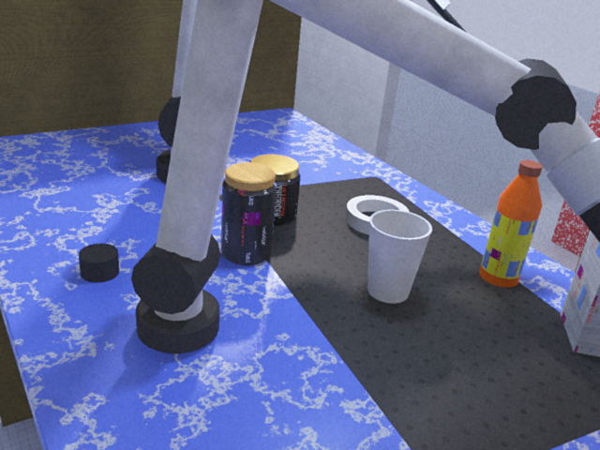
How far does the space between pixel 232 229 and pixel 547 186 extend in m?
2.873

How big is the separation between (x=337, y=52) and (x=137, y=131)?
1268 millimetres

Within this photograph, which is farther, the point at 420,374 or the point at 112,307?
the point at 112,307

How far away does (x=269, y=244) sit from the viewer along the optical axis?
87.7 centimetres

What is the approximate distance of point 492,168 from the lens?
348.0 centimetres

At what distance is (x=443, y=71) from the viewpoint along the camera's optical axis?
0.575m

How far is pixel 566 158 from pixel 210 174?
35.3cm

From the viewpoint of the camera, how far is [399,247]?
0.770m

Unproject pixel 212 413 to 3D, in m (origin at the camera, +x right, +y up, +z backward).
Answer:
(-0.091, -0.195, -0.621)

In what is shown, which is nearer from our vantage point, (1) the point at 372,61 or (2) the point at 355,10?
(2) the point at 355,10

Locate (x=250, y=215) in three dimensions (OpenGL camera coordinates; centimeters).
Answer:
(-6.8, 1.4, -83.1)

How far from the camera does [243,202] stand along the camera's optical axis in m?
0.822

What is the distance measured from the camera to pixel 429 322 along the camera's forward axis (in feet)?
2.605

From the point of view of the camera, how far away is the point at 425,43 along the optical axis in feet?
1.828

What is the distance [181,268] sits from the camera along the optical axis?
2.107ft

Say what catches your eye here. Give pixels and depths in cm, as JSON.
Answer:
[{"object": "jar", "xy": [247, 213], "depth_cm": 82.9}, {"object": "bottle", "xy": [513, 228], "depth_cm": 84.3}]

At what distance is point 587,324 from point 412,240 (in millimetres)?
237

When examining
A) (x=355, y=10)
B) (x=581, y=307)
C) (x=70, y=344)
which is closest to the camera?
(x=355, y=10)
